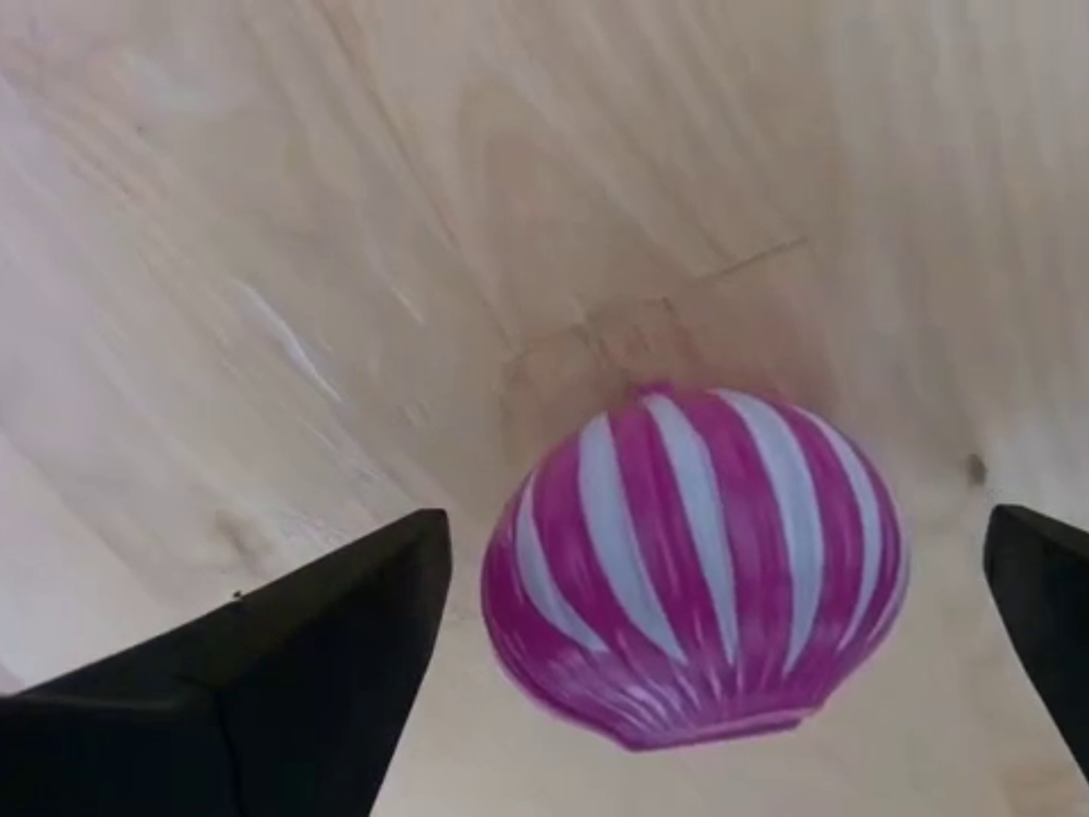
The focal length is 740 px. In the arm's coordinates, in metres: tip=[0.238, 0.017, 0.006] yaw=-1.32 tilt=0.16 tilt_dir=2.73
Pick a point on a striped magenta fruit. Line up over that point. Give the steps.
Striped magenta fruit: pixel (693, 566)
Where the gripper would land: (716, 536)
Gap right in the image ≈ -0.002 m
Gap up in the image ≈ 0.015 m, ignoring height (the point only appears below the landing spot because of the viewpoint)
Image right, in the arm's axes = (cos(yaw), sin(yaw)) = (cos(-1.32), sin(-1.32)) = (0.248, -0.969)
Image up, in the arm's axes = (-sin(yaw), cos(yaw)) = (0.969, 0.248)
Move = gap right · image right + gap up · image up = -0.002 · (0.248, -0.969) + 0.015 · (0.969, 0.248) = (0.014, 0.006) m
New position = tip + move = (0.238, 0.017) + (0.014, 0.006) = (0.252, 0.023) m
Length of the move = √(0.014² + 0.006²) = 0.015 m
Already lined up (within 0.02 m)? 0.015 < 0.02, so yes
